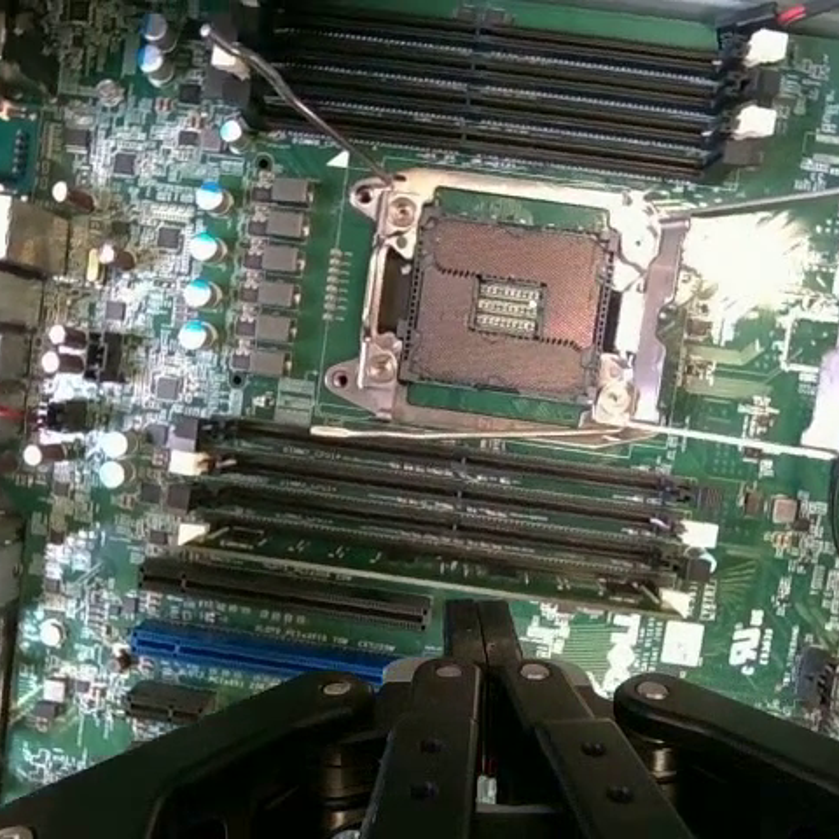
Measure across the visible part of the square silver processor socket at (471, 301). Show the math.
Physical span ≈ 8.2 cm
Endpoints: (367, 291), (644, 319)
Apparent span = √((644 − 367)² + (319 − 291)²) = 278 px
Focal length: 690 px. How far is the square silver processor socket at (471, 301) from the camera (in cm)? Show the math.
Depth = focal length × physical span / apparent span = 690 × 8.2 / 278 = 20.4 cm
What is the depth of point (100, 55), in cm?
21.0
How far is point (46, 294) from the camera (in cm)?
21.4
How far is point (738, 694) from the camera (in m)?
0.212
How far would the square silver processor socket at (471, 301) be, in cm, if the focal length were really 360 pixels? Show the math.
Depth = focal length × physical span / apparent span = 360 × 8.2 / 278 = 10.6 cm
